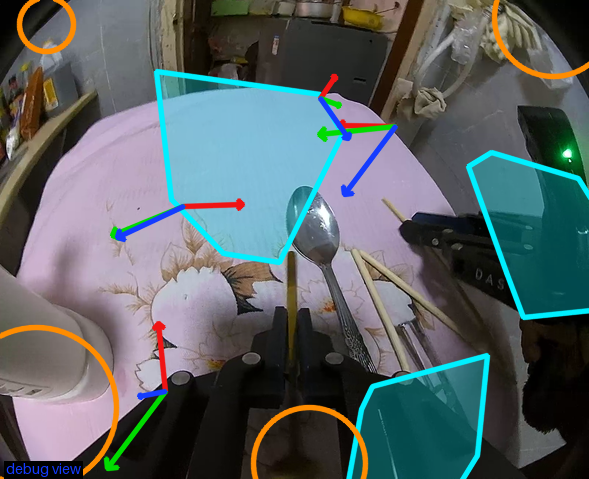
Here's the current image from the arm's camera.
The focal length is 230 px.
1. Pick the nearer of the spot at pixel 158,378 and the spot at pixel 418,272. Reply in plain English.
Of the two, the spot at pixel 158,378 and the spot at pixel 418,272, the one nearest the camera is the spot at pixel 158,378.
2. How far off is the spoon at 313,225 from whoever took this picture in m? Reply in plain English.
The distance between the lens and the spoon at 313,225 is 0.144 m.
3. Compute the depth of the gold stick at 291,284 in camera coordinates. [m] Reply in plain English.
The camera depth at the gold stick at 291,284 is 0.134 m.
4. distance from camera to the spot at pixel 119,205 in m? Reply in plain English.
From the lens, the spot at pixel 119,205 is about 0.139 m away.
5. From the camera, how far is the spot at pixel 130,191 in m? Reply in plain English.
The z-distance from the camera to the spot at pixel 130,191 is 0.146 m.
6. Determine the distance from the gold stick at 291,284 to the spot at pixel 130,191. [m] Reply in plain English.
The gold stick at 291,284 and the spot at pixel 130,191 are 0.150 m apart.
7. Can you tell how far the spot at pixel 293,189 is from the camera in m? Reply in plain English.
Relative to the camera, the spot at pixel 293,189 sits at a depth of 0.174 m.
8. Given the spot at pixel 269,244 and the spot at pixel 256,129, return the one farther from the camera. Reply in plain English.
Measured from the camera, the farther of the spot at pixel 269,244 and the spot at pixel 256,129 is the spot at pixel 256,129.
